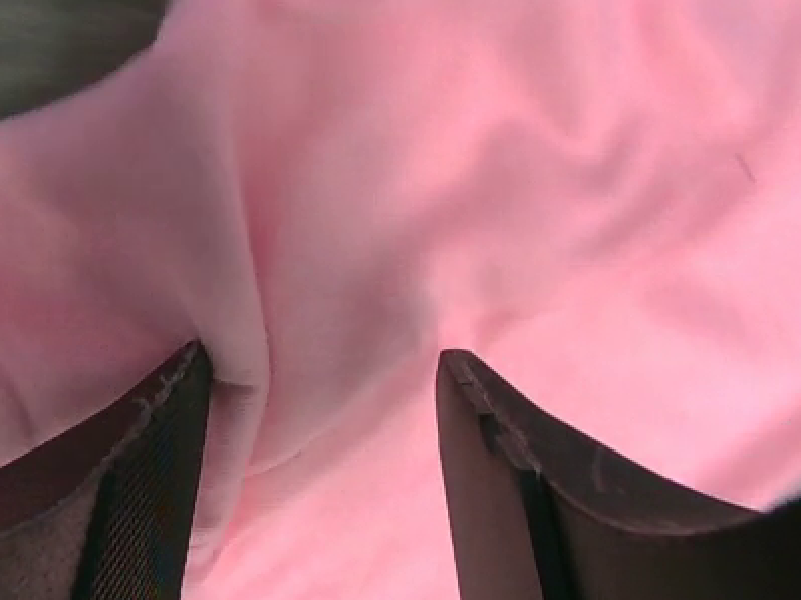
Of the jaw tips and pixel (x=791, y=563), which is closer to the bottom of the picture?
Pixel (x=791, y=563) is nearer the bottom of the picture than the jaw tips.
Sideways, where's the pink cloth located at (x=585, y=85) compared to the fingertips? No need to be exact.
5 centimetres to the right, approximately.
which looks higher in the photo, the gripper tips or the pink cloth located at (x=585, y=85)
The pink cloth located at (x=585, y=85) is higher in the photo.
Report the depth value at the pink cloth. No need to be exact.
Close to 15 centimetres.
